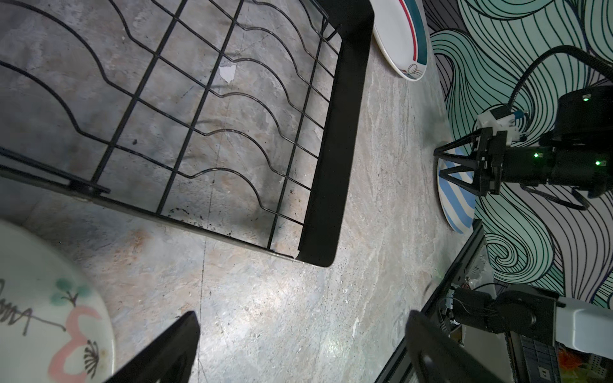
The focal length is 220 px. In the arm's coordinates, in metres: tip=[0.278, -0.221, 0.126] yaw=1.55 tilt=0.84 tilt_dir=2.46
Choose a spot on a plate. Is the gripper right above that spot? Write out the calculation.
Plate: pixel (56, 329)
Where the gripper would land: (223, 277)
Gap right in the image ≈ -0.097 m
Gap up in the image ≈ -0.014 m
Image right, in the arm's axes = (cos(yaw), sin(yaw)) = (cos(1.55), sin(1.55)) = (0.021, 1.000)
Image up, in the arm's axes = (-sin(yaw), cos(yaw)) = (-1.000, 0.021)
Move = gap right * image right + gap up * image up = -0.097 * (0.021, 1.000) + (-0.014) * (-1.000, 0.021) = (0.012, -0.097) m
New position = tip + move = (0.278, -0.221) + (0.012, -0.097) = (0.290, -0.318) m
Distance to move = sqrt(0.012^2 + (-0.097)^2) = 0.098 m
Lined up (within 0.02 m)? 0.098 >= 0.02, so no
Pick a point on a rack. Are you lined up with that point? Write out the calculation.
Rack: pixel (147, 133)
Where the gripper would land: (223, 277)
Gap right in the image ≈ -0.064 m
Gap up in the image ≈ 0.106 m
Image right, in the arm's axes = (cos(yaw), sin(yaw)) = (cos(1.55), sin(1.55)) = (0.021, 1.000)
Image up, in the arm's axes = (-sin(yaw), cos(yaw)) = (-1.000, 0.021)
Move = gap right * image right + gap up * image up = -0.064 * (0.021, 1.000) + 0.106 * (-1.000, 0.021) = (-0.107, -0.062) m
New position = tip + move = (0.278, -0.221) + (-0.107, -0.062) = (0.171, -0.283) m
Distance to move = sqrt((-0.107)^2 + (-0.062)^2) = 0.124 m
Lined up (within 0.02 m)? 0.124 >= 0.02, so no
